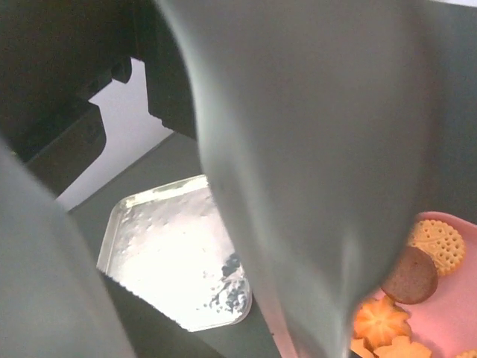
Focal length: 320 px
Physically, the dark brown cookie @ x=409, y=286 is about 42 mm in length.
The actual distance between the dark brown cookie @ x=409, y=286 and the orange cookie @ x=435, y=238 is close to 52 mm.
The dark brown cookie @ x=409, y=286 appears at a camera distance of 239 mm.
